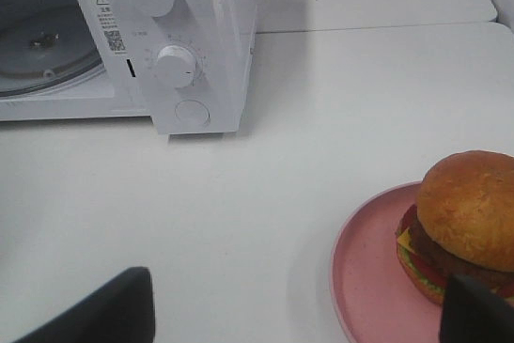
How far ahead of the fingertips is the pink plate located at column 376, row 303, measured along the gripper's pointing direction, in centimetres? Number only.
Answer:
20.8
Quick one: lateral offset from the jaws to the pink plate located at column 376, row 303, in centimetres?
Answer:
right 6.3
